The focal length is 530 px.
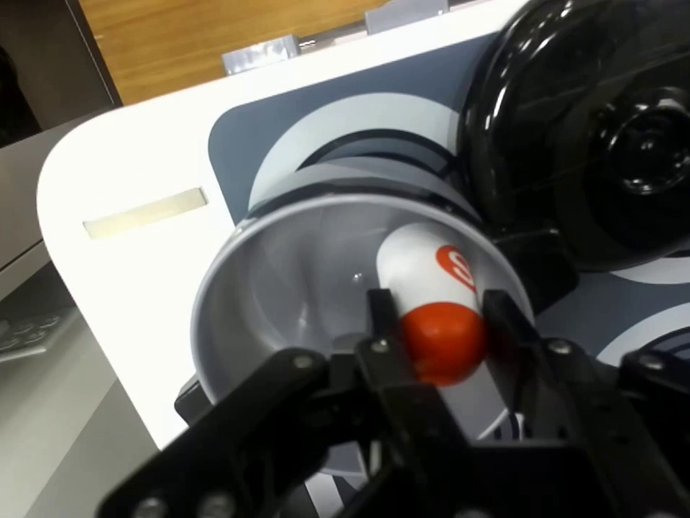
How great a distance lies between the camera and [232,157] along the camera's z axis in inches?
9.00

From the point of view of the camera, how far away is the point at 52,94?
96.3 cm

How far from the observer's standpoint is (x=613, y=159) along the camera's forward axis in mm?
200

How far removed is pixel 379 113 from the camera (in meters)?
0.212

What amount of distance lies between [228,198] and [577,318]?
174 mm

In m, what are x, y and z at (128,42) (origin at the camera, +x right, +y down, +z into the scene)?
(-0.284, -0.283, 0.694)

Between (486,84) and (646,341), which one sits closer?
(486,84)

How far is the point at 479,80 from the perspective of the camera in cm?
20.1

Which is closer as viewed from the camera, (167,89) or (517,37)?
(517,37)

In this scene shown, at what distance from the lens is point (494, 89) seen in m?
0.198

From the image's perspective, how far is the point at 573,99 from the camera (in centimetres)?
19.5

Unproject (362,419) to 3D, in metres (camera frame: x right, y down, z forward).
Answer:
(0.004, 0.037, 0.121)

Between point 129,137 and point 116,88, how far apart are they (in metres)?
0.573

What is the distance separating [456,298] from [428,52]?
0.099 metres

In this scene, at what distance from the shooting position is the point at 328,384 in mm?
121

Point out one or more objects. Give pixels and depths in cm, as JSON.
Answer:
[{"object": "salt cellar", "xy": [424, 267], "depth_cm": 17.1}]

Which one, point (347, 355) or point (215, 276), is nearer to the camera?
point (347, 355)

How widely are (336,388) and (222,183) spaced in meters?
0.142
